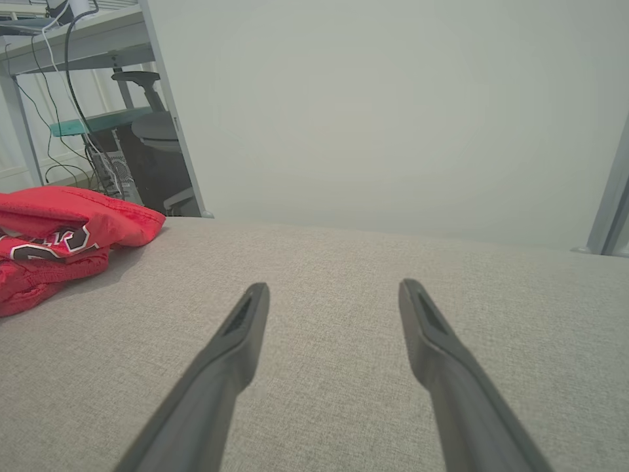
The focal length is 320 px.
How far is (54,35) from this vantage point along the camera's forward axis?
82.5cm

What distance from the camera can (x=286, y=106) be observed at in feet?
2.187

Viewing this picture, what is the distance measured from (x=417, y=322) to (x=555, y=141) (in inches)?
24.26

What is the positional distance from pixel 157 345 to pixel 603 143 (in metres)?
0.706

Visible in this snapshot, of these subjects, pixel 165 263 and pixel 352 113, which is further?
pixel 352 113

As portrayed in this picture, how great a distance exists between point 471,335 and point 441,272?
9.7 centimetres

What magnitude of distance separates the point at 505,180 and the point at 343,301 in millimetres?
462

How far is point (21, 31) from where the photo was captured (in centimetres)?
91.1

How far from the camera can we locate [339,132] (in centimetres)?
65.4

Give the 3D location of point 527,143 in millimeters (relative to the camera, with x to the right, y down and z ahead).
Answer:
(377, -164, 544)

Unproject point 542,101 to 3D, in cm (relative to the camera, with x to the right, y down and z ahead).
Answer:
(38.0, -22.4, 50.8)

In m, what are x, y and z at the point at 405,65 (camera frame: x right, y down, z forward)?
(0.161, -0.302, 0.556)

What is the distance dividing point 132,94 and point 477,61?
4.213 ft

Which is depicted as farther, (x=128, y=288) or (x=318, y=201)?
(x=318, y=201)

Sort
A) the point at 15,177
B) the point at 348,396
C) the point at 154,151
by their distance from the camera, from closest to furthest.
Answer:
the point at 348,396 < the point at 154,151 < the point at 15,177

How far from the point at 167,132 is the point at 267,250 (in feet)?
2.747

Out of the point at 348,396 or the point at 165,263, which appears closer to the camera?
the point at 348,396

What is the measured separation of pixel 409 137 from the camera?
61.1 cm

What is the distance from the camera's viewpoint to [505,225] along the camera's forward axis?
2.039 ft

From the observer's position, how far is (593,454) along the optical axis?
167 mm

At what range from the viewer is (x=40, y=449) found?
8.77 inches

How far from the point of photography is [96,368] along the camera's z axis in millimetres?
278

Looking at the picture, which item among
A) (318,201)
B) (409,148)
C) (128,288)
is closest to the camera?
(128,288)
